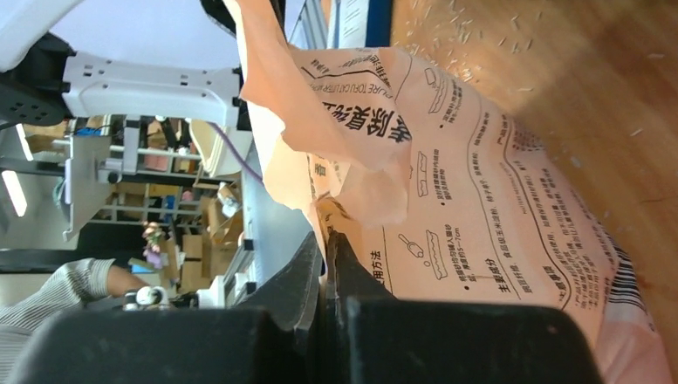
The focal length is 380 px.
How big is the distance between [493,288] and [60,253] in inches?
190.08

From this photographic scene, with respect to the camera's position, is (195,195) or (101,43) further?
(195,195)

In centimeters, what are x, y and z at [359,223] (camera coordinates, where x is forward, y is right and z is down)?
(14.2, 0.7, 1.2)

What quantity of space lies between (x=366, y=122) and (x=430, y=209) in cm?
5.9

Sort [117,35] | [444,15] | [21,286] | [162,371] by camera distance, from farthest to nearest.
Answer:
[21,286] > [117,35] > [444,15] > [162,371]

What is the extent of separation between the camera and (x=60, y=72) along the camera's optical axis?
402mm

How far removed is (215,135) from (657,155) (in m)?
1.021

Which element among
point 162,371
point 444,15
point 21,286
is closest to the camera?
point 162,371

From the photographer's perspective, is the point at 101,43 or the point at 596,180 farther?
the point at 101,43

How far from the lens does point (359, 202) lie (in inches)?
5.25

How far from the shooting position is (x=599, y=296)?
0.550ft

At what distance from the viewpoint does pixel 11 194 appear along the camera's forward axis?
12.401 feet

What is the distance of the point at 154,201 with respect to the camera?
445.3 cm

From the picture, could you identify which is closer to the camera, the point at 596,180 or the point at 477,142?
the point at 477,142

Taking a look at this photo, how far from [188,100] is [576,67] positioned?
0.392m

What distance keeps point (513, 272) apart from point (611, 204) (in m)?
0.107

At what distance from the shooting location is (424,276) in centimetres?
15.8

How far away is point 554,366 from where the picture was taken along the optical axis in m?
0.031

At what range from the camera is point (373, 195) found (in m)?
0.134

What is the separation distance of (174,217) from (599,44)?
14.740ft

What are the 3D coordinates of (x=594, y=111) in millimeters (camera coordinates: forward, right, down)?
(238, 159, -50)

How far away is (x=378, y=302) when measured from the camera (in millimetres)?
35

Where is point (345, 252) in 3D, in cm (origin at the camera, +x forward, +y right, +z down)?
(11.5, 0.2, 1.9)
